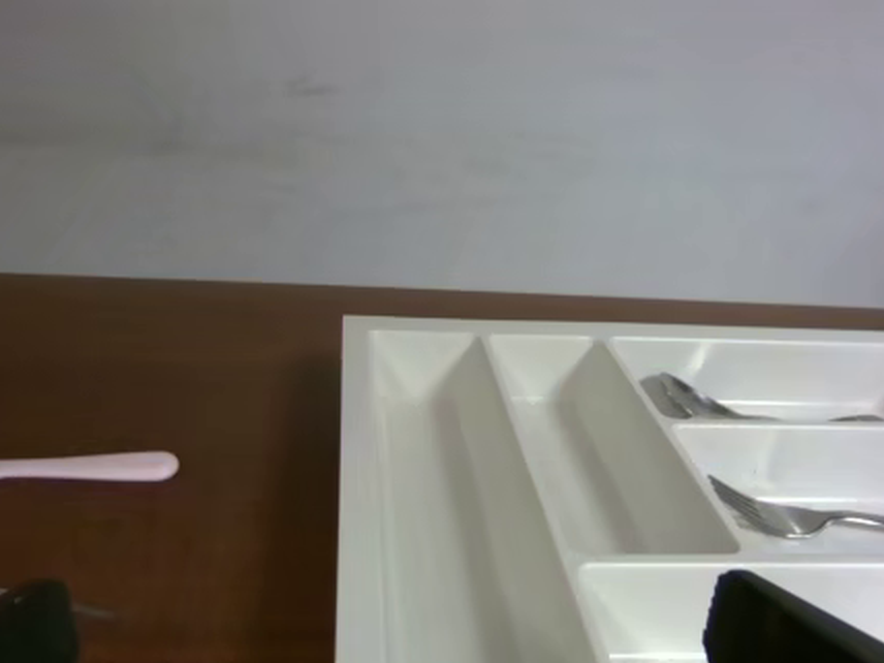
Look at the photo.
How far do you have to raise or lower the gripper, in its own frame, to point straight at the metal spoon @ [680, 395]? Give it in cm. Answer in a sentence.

For the arm to point straight at the metal spoon @ [680, 395], its up/down shift in the gripper's own frame is 13.9 centimeters down.

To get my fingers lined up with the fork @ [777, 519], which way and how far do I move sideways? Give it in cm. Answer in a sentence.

The left/right gap between the gripper fingers and the fork @ [777, 519] measures 21.1 centimeters right.

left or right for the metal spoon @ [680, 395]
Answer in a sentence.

To bring the tool in line with the metal spoon @ [680, 395], nudge it right.

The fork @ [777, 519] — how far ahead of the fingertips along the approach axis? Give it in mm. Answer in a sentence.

To be level with the fork @ [777, 519], the gripper must still advance 225 millimeters.

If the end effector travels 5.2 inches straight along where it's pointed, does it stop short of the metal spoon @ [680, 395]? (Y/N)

Y

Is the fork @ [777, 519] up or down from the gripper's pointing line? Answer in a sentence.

For pointing at the fork @ [777, 519], the required vertical shift in gripper coordinates is down.

